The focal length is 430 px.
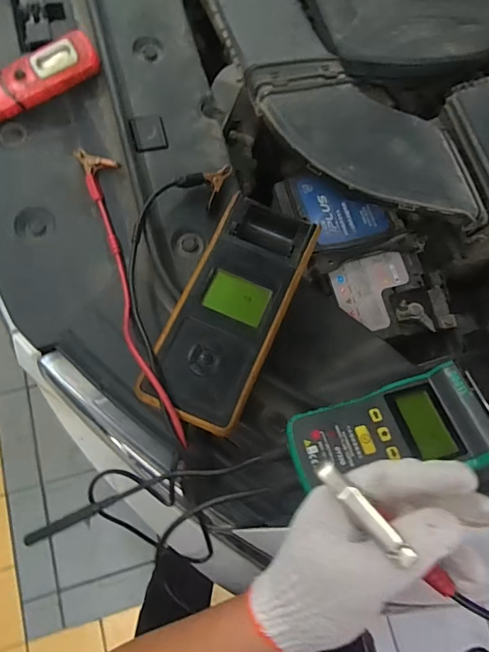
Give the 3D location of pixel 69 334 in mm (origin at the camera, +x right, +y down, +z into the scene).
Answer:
(-192, 9, 473)

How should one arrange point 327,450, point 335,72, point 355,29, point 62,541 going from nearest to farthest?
point 327,450 → point 335,72 → point 355,29 → point 62,541

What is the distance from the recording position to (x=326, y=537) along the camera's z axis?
10.04 inches

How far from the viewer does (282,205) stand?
2.108 ft

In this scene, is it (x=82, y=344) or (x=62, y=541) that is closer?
(x=82, y=344)

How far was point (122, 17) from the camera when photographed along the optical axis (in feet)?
1.96

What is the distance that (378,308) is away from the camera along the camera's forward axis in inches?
23.13

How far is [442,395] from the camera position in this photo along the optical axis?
1.270ft

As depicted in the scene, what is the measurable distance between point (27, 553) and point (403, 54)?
1.57 meters

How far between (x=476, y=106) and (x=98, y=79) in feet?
1.67

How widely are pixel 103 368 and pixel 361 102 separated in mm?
458

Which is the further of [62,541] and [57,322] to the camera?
[62,541]

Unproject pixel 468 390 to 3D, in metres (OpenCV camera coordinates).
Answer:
(0.197, 0.056, 0.377)

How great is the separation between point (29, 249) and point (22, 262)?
0.02m

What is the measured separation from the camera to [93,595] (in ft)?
4.37

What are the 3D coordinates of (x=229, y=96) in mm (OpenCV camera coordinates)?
(-20, -320, 598)

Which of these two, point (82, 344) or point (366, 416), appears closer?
point (366, 416)

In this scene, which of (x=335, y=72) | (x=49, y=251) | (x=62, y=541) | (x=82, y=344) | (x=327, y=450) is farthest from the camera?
(x=62, y=541)

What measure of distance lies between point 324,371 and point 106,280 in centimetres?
27.1

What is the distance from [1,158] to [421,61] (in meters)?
0.62

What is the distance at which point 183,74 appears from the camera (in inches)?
23.04

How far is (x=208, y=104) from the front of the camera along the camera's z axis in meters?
0.59

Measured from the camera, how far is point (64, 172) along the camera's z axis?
1.767 ft
